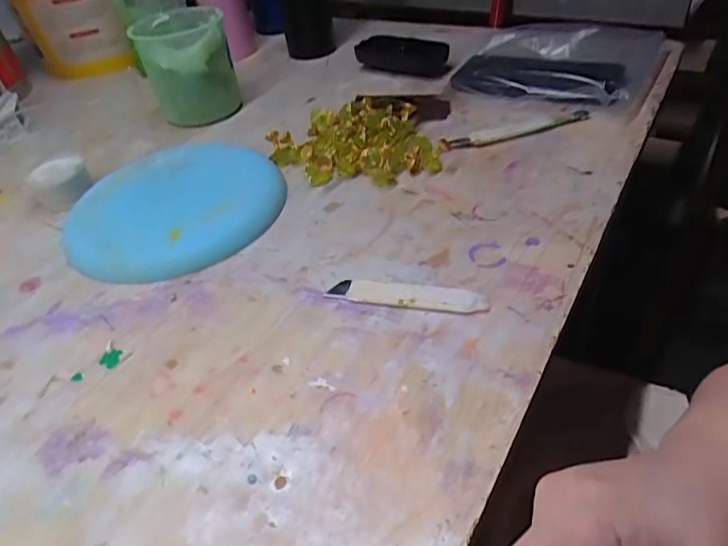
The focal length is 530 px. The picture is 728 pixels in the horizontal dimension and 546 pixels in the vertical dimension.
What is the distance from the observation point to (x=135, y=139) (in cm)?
54.3

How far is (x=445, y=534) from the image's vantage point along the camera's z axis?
0.763 ft

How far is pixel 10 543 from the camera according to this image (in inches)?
9.90

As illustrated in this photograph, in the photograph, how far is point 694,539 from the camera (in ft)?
0.570

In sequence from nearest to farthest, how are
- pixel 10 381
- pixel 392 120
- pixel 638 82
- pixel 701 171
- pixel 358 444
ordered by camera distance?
pixel 358 444, pixel 10 381, pixel 392 120, pixel 638 82, pixel 701 171

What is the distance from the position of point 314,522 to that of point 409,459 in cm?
5.4

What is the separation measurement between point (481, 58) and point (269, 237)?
361 mm

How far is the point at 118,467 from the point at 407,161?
0.319 meters

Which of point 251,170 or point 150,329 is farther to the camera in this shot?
point 251,170

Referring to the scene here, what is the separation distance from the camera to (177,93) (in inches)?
22.19

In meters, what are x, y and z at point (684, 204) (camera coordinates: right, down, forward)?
(0.585, -0.125, 0.963)

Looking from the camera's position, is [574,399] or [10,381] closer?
[10,381]

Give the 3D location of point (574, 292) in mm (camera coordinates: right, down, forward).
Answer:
(133, 12, 332)

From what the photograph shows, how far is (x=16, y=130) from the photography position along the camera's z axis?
0.601 meters

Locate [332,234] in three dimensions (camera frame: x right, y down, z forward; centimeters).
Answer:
(-2.4, -3.0, 40.4)

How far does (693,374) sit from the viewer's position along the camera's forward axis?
133.9 cm

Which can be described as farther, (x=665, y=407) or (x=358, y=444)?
(x=665, y=407)

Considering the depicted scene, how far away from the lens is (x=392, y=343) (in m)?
0.318

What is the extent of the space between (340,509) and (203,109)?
18.28 inches

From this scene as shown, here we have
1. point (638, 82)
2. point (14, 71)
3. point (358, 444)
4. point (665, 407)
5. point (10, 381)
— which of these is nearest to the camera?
point (358, 444)

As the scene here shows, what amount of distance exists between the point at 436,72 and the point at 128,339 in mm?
441

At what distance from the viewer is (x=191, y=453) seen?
0.277m

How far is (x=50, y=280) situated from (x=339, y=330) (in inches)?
9.43
